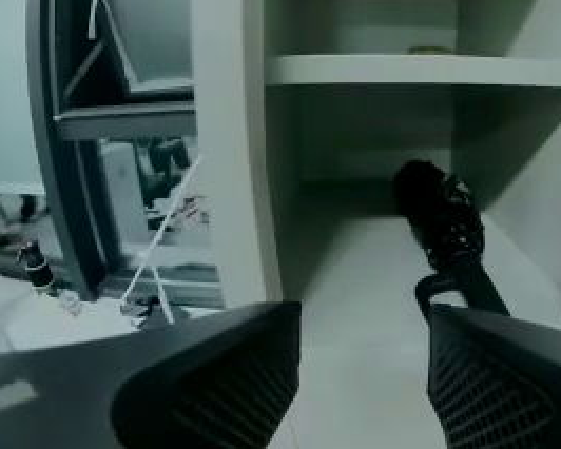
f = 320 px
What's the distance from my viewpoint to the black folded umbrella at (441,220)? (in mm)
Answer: 288 mm
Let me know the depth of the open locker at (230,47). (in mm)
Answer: 162 mm
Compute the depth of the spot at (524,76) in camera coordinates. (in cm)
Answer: 17.1 cm
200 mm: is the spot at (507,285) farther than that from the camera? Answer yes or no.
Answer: yes
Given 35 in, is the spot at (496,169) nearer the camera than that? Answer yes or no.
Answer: yes
